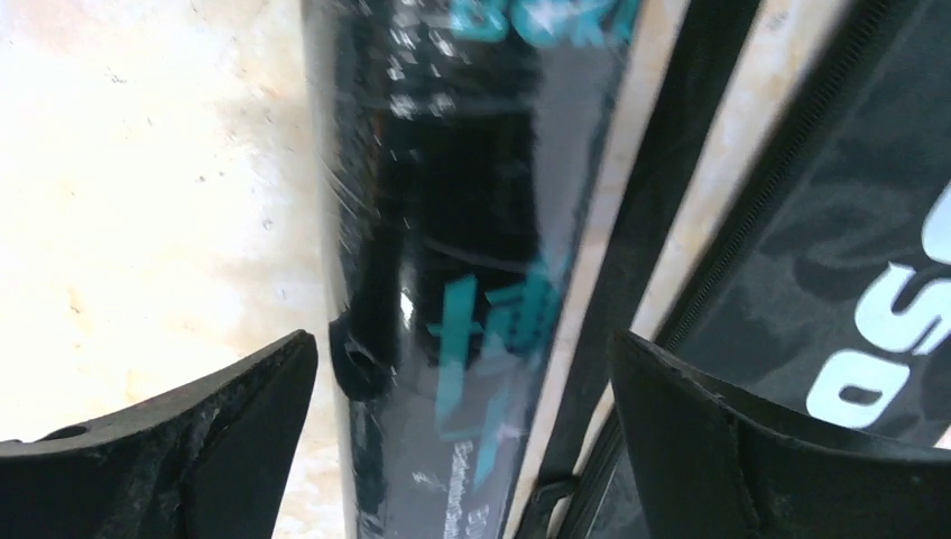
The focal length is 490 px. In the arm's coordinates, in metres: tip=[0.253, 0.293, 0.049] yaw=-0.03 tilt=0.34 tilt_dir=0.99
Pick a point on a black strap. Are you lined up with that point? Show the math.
Black strap: pixel (691, 72)
Where the gripper would land: (462, 339)
Gap right in the picture ≈ 0.074 m
Gap up in the picture ≈ 0.071 m
Picture right, in the arm's axes = (cos(yaw), sin(yaw)) = (cos(-0.03), sin(-0.03)) = (1.000, -0.030)
Picture up, in the arm's axes = (-sin(yaw), cos(yaw)) = (0.030, 1.000)
Move = gap right × picture right + gap up × picture up = 0.074 × (1.000, -0.030) + 0.071 × (0.030, 1.000) = (0.076, 0.069) m
Goal = tip + move = (0.253, 0.293) + (0.076, 0.069) = (0.329, 0.362) m
Distance to move = √(0.076² + 0.069²) = 0.103 m
Lined up (within 0.02 m)? 0.103 ≥ 0.02, so no
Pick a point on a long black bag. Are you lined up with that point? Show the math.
Long black bag: pixel (810, 320)
Where the gripper would land: (462, 339)
Gap right in the picture ≈ 0.144 m
Gap up in the picture ≈ -0.021 m (measured in the arm's xy plane; from this camera angle, the point appears above the landing spot)
Picture right, in the arm's axes = (cos(yaw), sin(yaw)) = (cos(-0.03), sin(-0.03)) = (1.000, -0.030)
Picture up, in the arm's axes = (-sin(yaw), cos(yaw)) = (0.030, 1.000)
Move = gap right × picture right + gap up × picture up = 0.144 × (1.000, -0.030) + (-0.021) × (0.030, 1.000) = (0.143, -0.025) m
Goal = tip + move = (0.253, 0.293) + (0.143, -0.025) = (0.396, 0.268) m
Distance to move = √(0.143² + (-0.025)²) = 0.145 m
Lined up (within 0.02 m)? 0.145 ≥ 0.02, so no
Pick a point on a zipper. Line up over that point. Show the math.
Zipper: pixel (754, 212)
Where the gripper would land: (462, 339)
Gap right in the picture ≈ 0.106 m
Gap up in the picture ≈ 0.025 m
Picture right, in the arm's axes = (cos(yaw), sin(yaw)) = (cos(-0.03), sin(-0.03)) = (1.000, -0.030)
Picture up, in the arm's axes = (-sin(yaw), cos(yaw)) = (0.030, 1.000)
Move = gap right × picture right + gap up × picture up = 0.106 × (1.000, -0.030) + 0.025 × (0.030, 1.000) = (0.107, 0.022) m
Goal = tip + move = (0.253, 0.293) + (0.107, 0.022) = (0.360, 0.315) m
Distance to move = √(0.107² + 0.022²) = 0.109 m
Lined up before the move (within 0.02 m)? 0.109 ≥ 0.02, so no
